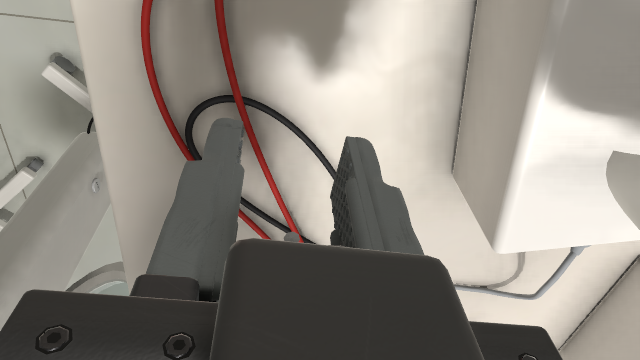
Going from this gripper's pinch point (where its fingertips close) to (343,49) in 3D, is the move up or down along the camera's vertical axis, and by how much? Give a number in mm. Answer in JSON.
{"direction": "up", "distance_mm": 59}

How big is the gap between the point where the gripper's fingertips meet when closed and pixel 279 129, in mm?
83

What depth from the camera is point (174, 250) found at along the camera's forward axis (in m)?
0.09

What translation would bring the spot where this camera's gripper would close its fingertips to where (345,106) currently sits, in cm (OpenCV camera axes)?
(2.6, -3.3, 7.4)

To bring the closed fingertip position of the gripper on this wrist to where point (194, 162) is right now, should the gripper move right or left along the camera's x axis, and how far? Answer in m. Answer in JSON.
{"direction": "left", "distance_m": 0.025}

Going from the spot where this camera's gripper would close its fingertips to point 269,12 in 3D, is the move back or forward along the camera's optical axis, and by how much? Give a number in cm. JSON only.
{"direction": "forward", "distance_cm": 4.2}

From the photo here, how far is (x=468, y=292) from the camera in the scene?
338mm

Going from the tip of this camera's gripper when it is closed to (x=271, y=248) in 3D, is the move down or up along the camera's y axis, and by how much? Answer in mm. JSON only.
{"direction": "down", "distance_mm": 17}

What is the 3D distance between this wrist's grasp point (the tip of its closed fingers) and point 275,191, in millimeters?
99

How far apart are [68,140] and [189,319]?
125.1cm

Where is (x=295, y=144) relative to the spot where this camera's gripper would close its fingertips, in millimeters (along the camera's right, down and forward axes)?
(-3, -13, 87)

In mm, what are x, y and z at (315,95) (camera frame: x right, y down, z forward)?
(-2, -46, 227)

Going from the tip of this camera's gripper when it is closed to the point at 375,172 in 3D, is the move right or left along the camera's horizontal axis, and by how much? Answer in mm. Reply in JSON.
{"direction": "right", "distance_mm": 30}

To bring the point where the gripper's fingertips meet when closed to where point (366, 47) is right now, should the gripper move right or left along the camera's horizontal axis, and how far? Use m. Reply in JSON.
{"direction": "right", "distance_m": 0.035}

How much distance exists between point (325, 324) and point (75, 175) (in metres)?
0.83

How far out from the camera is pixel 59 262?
2.208 feet

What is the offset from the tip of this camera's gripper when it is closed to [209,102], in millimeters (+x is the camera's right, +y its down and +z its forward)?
(-47, -33, 63)

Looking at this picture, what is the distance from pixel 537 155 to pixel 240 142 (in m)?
0.12

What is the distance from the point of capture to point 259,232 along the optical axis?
0.911 ft

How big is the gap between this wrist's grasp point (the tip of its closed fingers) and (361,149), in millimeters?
29
